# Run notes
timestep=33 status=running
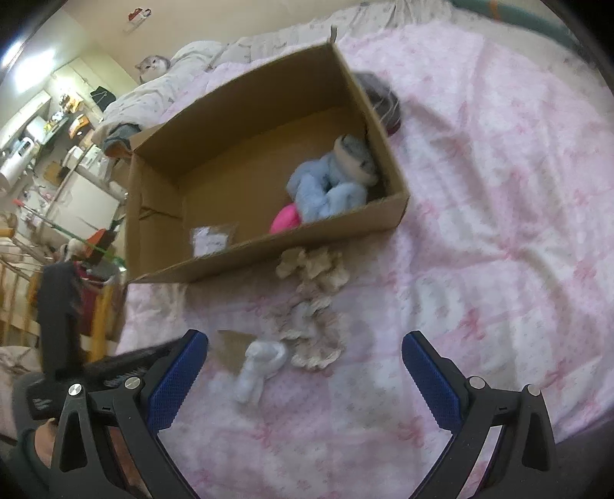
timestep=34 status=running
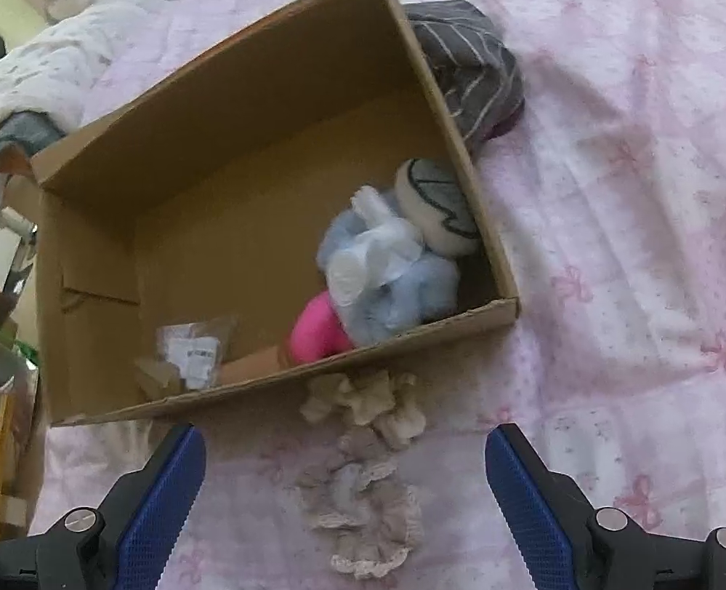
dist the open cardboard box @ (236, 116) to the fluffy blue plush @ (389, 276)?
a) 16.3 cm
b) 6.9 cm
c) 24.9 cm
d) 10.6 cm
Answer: a
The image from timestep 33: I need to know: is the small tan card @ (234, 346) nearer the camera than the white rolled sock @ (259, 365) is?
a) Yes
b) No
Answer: b
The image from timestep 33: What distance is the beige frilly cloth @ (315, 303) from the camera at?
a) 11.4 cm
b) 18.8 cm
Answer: b
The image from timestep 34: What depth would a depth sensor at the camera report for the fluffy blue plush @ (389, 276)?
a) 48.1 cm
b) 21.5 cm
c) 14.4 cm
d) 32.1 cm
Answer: b
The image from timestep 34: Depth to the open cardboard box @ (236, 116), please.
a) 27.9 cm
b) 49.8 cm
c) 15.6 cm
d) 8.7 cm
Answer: a
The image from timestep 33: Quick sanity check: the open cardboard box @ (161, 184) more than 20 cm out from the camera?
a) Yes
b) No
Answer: a
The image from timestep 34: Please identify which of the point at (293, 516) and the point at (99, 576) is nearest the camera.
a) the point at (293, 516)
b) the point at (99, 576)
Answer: b
